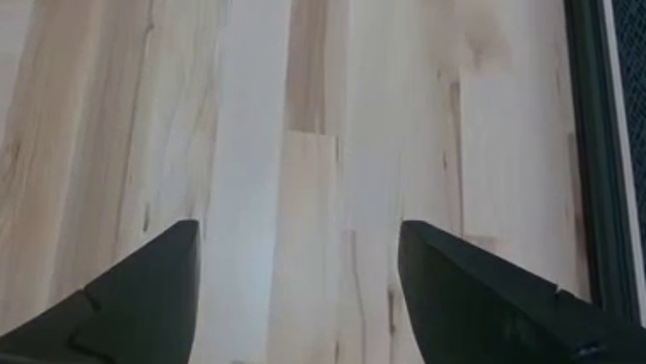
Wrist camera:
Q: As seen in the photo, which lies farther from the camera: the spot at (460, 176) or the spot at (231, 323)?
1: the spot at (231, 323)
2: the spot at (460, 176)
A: 2
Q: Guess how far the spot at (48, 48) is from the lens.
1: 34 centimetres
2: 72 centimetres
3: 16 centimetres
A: 1
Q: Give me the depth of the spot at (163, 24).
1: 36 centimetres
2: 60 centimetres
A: 1
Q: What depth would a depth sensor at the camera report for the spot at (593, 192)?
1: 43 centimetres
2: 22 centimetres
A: 1
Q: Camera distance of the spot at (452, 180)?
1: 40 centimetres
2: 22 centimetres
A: 1
